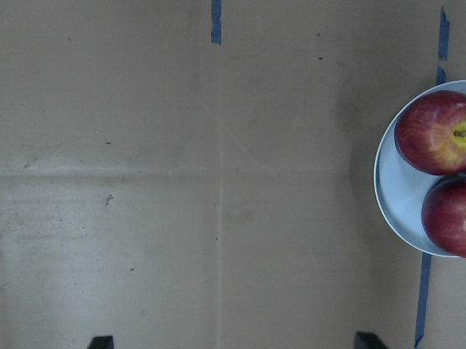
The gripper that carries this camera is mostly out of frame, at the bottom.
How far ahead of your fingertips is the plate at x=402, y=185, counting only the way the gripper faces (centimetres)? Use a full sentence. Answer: The plate at x=402, y=185 lies ahead of the gripper tips, along the gripper axis, by 26.2 cm.
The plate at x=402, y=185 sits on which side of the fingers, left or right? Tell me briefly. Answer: The plate at x=402, y=185 lies to the gripper's right.
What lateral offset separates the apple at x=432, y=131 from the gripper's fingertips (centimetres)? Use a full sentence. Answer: With respect to the gripper tips, the lateral displacement of the apple at x=432, y=131 is 18.9 cm right.
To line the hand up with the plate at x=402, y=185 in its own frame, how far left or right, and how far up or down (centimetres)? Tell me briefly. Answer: The gripper should go 19.7 cm right and 5.0 cm up.
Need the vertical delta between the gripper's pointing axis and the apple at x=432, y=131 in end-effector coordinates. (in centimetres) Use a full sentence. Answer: In the wrist camera image, the vertical offset of the apple at x=432, y=131 from the gripper's pointing line is 10.2 cm up.
